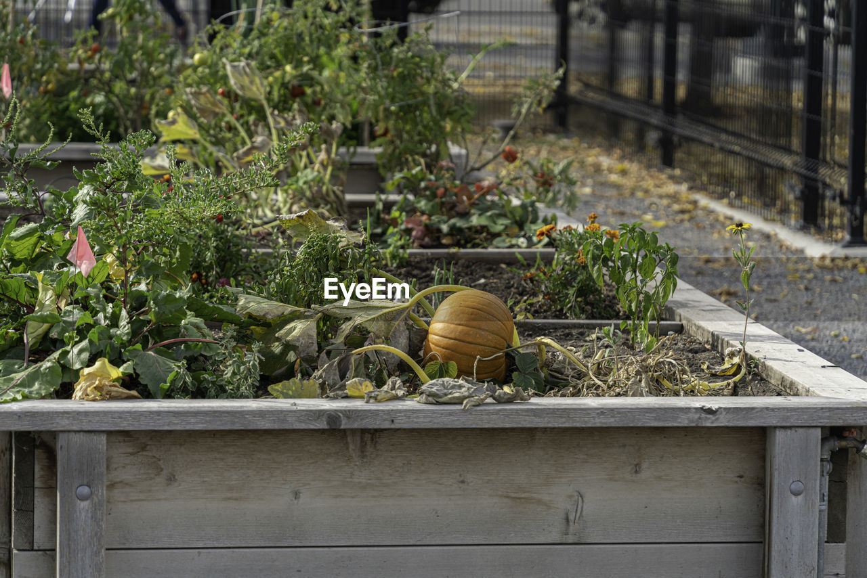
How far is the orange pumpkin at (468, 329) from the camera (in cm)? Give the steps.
Endpoints: (481, 290), (460, 375)
True size ≈ 21.0 cm
Apparent size = √((481 − 460)² + (375 − 290)²) = 88 px
Focal length ≈ 2110 px
Depth = focal length × true size / apparent size = 2110 × 21.0 / 88 = 503.5 cm
